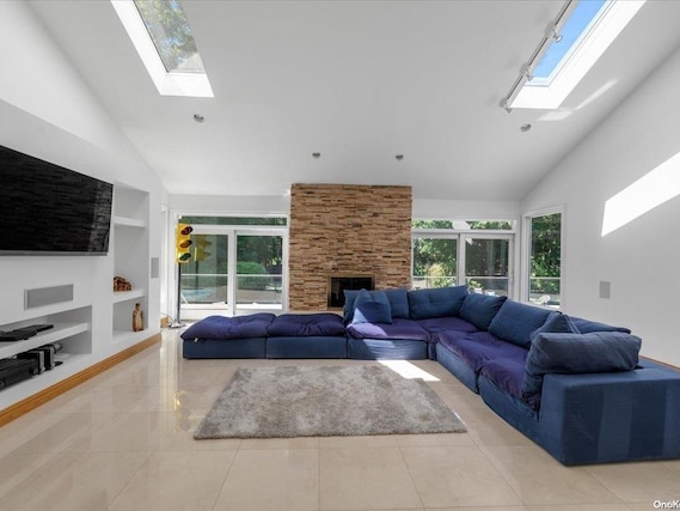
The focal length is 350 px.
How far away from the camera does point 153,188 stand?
196 inches

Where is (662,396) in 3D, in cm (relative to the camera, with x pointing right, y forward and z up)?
(202, 223, -88)

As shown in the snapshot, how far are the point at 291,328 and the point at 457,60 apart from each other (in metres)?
3.77

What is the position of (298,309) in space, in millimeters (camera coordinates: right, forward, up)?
(-806, 6796, -1033)

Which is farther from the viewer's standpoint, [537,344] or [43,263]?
[43,263]

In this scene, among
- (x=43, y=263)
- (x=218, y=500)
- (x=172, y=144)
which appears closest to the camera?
(x=218, y=500)

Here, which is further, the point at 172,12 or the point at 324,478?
the point at 172,12

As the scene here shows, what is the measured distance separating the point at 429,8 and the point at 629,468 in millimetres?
4114

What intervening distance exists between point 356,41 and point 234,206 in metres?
4.16

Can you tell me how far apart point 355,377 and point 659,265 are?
3806 mm

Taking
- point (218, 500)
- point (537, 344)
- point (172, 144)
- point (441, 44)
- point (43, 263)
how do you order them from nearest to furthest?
point (218, 500)
point (537, 344)
point (43, 263)
point (441, 44)
point (172, 144)

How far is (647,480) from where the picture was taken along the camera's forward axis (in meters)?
2.10

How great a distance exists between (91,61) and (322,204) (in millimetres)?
3947

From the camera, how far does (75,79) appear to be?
427cm

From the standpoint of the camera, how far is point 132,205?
4848mm

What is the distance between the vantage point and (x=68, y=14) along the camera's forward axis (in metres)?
3.66

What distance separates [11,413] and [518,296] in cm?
774

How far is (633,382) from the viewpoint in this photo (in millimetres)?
2229

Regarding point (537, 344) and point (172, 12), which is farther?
point (172, 12)

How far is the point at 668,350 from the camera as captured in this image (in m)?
4.06

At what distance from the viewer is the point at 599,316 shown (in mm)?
5153

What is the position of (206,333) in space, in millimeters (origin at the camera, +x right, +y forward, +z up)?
(-1640, 4323, -951)

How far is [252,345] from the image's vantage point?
14.3 ft
